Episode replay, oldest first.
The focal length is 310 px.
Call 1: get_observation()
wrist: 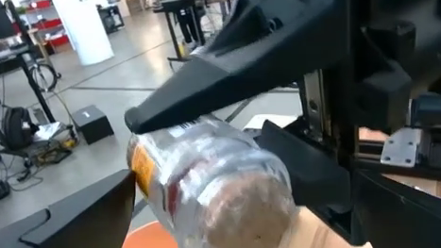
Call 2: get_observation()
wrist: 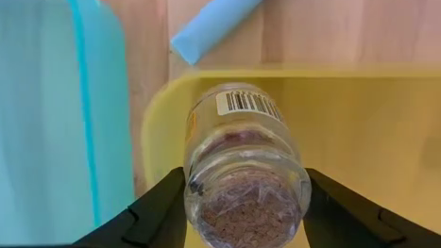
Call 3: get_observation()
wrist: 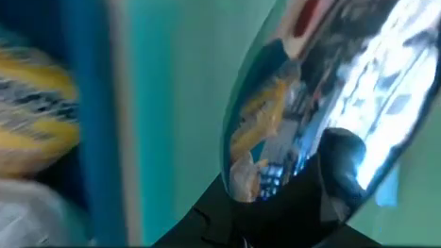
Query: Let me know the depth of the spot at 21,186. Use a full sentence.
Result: The spot at 21,186 appears at a camera distance of 19.2 cm.
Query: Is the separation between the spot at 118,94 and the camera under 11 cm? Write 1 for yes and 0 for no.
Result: 0
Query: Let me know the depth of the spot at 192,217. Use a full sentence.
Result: The spot at 192,217 lies at roughly 6.8 cm from the camera.
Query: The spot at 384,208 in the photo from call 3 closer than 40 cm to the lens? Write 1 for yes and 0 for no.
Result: 1
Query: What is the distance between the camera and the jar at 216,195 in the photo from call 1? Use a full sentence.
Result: Judging by eye, the jar at 216,195 in the photo from call 1 is 7.5 cm from the camera.
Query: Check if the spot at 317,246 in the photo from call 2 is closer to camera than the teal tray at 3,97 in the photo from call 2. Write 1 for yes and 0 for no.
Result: 1
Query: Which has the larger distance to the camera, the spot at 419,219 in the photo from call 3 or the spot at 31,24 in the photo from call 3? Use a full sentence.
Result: Given the spot at 419,219 in the photo from call 3 and the spot at 31,24 in the photo from call 3, the farther one from the lens is the spot at 419,219 in the photo from call 3.
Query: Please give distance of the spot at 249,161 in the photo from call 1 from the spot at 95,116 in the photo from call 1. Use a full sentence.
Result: Taking depth into account, the spot at 249,161 in the photo from call 1 and the spot at 95,116 in the photo from call 1 are 322.4 cm apart.
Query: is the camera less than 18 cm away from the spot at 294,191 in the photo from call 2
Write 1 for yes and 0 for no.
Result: 1
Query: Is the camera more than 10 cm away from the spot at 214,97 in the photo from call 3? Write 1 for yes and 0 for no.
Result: 1
